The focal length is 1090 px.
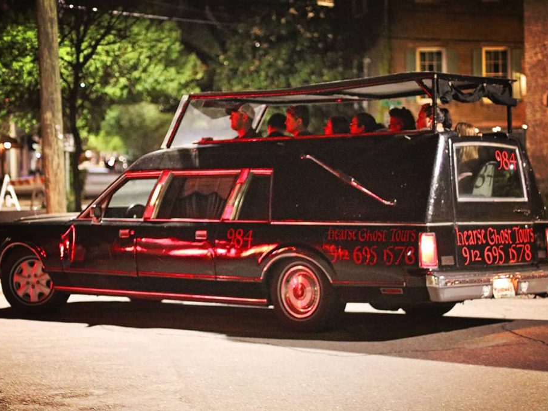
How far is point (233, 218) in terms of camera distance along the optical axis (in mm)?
10247

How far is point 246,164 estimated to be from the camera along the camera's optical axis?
10.4 meters

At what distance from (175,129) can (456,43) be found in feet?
87.5

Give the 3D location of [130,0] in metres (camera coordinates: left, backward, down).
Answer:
(4.79, -36.33, -6.83)

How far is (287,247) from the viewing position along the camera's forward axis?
9.87 meters

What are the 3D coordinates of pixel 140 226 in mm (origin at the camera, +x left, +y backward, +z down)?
(1315, -10744, 207)

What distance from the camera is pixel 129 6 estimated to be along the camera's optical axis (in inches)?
1445

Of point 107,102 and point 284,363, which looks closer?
point 284,363

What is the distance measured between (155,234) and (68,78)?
26.2 meters

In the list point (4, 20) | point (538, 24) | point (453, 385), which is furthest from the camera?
point (4, 20)

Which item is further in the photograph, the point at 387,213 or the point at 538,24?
the point at 538,24

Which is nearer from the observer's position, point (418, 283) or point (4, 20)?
point (418, 283)

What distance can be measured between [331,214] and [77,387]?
3135mm

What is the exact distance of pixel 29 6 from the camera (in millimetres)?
35697

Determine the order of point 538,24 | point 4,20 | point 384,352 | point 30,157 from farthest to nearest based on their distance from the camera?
point 30,157 → point 4,20 → point 538,24 → point 384,352

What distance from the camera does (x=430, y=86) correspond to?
32.8ft

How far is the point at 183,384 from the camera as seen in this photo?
299 inches

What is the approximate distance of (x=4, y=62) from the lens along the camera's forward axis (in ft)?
117

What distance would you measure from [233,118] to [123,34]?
2469cm

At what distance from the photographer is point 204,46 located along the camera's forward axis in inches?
1656

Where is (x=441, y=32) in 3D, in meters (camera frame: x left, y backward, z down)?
(-5.56, -36.37, -5.74)

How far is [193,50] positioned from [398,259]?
35.3 meters

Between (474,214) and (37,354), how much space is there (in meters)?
3.92
